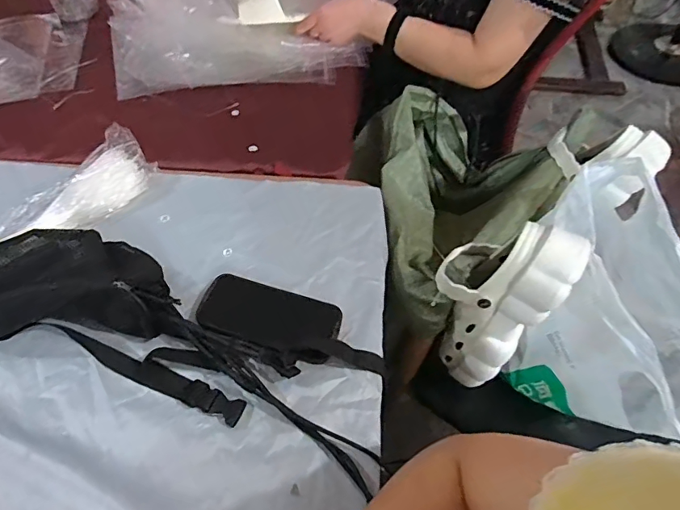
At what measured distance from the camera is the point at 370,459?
45.6 centimetres

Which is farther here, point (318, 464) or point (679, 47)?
point (679, 47)

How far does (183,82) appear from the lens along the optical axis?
2.709 ft

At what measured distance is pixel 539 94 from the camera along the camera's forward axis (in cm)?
197.3

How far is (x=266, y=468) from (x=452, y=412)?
1.346ft

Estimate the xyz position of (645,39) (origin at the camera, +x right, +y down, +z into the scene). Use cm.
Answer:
(123.3, -87.1, 220.8)

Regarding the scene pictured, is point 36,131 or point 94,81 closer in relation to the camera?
point 36,131

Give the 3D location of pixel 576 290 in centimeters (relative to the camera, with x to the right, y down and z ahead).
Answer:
(29.6, 5.0, 64.0)

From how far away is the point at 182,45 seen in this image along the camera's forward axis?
822mm

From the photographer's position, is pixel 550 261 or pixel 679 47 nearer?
pixel 550 261

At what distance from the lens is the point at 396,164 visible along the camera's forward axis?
0.79m

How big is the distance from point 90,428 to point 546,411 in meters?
0.65

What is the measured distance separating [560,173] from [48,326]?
0.77 meters

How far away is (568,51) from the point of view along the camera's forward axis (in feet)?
7.78

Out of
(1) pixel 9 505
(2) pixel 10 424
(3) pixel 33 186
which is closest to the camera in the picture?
(1) pixel 9 505

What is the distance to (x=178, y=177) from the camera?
687mm

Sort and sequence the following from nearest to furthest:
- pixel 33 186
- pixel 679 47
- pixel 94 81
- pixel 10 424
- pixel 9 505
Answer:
pixel 9 505
pixel 10 424
pixel 33 186
pixel 94 81
pixel 679 47

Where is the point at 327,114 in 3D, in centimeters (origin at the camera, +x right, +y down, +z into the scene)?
(-2.7, -22.7, 79.8)

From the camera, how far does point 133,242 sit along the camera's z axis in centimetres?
60.3

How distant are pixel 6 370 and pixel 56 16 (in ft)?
2.82

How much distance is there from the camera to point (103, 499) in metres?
0.40

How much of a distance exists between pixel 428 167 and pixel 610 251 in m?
0.36

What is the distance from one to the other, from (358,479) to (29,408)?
356 mm
